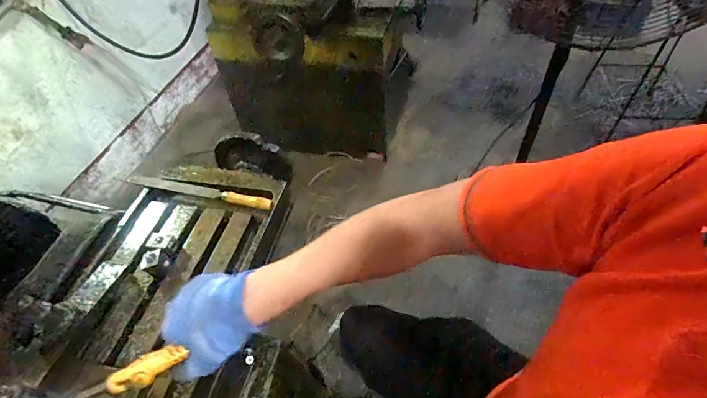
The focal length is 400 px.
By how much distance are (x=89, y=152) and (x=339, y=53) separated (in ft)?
4.158

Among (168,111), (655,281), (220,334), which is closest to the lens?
(655,281)

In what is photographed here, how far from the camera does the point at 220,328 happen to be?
1.304 ft

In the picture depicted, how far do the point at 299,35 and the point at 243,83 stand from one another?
601 millimetres

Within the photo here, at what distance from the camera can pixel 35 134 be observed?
5.041ft

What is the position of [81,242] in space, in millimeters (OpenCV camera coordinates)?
(-402, 65, 591)

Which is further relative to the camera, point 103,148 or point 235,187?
point 103,148

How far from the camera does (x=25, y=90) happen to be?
148.2 cm

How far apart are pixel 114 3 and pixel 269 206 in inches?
67.01

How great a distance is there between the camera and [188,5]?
6.835 ft

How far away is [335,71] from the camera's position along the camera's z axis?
1287 mm

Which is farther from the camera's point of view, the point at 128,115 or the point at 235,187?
the point at 128,115

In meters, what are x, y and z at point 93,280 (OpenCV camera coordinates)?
(-0.331, 0.104, 0.507)

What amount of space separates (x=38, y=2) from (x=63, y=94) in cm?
33.1

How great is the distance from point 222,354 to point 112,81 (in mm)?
1837

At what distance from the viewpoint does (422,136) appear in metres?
1.712

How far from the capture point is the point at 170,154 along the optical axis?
5.411 ft

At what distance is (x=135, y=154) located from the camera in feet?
6.537

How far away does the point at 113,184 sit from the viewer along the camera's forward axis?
191.4 centimetres

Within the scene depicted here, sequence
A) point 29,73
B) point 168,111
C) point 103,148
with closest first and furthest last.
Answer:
1. point 29,73
2. point 103,148
3. point 168,111

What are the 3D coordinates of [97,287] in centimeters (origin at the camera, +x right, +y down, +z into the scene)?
(-32.3, 11.2, 50.1)

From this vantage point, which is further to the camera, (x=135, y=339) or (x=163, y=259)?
(x=163, y=259)

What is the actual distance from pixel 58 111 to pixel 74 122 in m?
0.074
